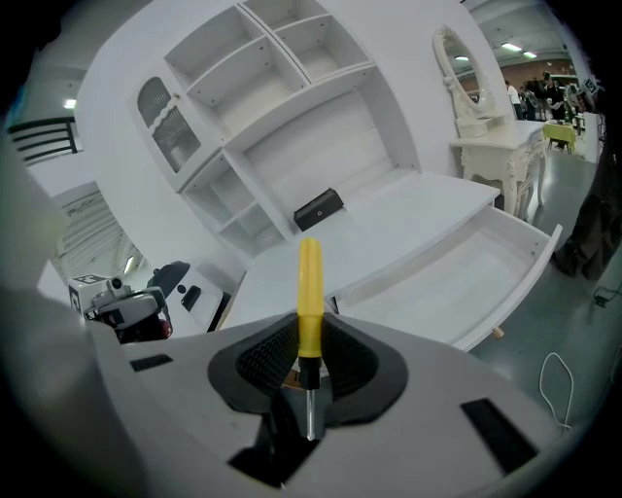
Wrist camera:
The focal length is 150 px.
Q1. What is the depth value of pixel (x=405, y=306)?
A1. 317 millimeters

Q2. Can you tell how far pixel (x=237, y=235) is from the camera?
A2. 729 millimeters

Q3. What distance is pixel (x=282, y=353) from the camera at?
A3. 84 millimeters

